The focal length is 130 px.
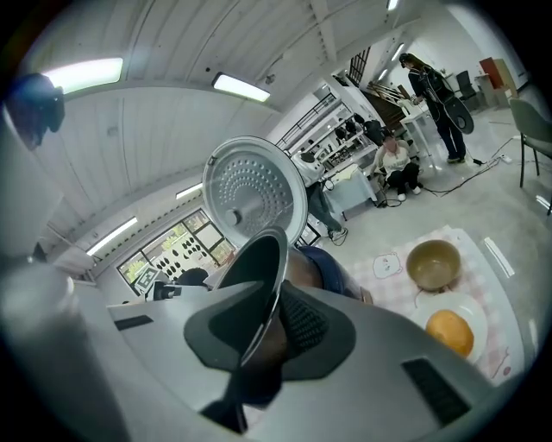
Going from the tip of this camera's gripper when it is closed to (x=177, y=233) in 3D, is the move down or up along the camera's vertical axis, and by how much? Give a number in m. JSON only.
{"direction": "down", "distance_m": 0.439}

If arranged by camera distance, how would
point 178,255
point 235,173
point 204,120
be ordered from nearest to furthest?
point 235,173, point 204,120, point 178,255

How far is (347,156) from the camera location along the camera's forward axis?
293.0 cm

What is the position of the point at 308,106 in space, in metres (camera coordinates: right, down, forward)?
(0.977, -3.215, 2.990)

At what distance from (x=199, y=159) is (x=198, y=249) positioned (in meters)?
2.920

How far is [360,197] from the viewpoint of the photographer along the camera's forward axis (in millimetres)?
1736

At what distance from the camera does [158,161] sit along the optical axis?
5.791 ft

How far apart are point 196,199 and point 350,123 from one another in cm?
520.0

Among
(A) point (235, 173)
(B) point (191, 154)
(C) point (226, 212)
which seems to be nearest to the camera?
(A) point (235, 173)

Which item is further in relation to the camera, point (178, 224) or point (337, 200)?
point (178, 224)

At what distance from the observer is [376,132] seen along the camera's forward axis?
163.0 cm

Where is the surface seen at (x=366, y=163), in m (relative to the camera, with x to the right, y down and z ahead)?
(2.151, -1.293, 2.548)

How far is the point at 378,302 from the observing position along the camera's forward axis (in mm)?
225

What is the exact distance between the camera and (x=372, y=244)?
126.3 cm

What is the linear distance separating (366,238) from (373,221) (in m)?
0.333

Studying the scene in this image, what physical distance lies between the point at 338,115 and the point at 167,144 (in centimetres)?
367.0

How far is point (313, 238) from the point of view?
222.4 centimetres

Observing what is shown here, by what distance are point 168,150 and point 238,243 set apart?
262.2cm

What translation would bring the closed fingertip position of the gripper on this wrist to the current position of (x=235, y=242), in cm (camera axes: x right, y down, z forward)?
(-10.0, 1.1, 23.6)

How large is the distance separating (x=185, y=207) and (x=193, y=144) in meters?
2.657

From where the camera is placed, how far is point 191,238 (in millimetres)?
3997

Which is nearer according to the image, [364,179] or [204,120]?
[364,179]

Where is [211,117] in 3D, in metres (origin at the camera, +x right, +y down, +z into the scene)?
(-1.119, -1.810, 1.858)

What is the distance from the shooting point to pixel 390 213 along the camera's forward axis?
4.513 feet

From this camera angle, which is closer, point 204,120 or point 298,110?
point 204,120

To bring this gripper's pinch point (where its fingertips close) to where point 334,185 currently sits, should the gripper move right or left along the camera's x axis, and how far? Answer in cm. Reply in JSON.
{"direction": "right", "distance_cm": 90.9}

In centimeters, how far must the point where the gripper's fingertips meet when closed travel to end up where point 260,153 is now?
20.6
